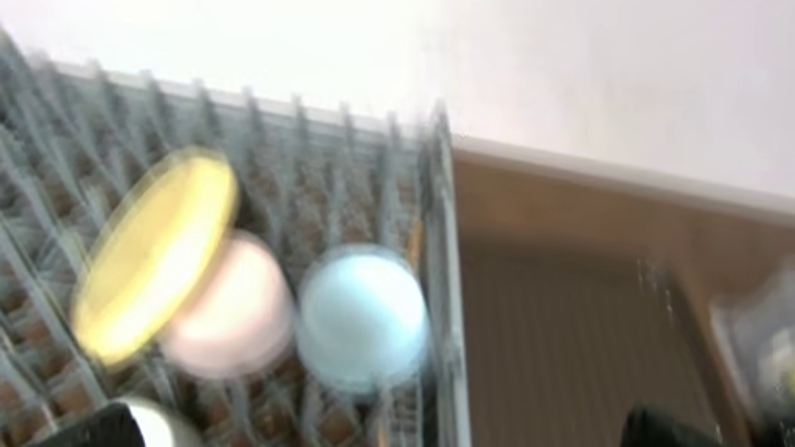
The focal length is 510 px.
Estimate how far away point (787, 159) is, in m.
0.68
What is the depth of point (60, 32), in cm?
61.4
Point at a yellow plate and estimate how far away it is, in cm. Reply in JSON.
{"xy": [158, 243], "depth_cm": 37.6}
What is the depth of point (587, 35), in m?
0.57
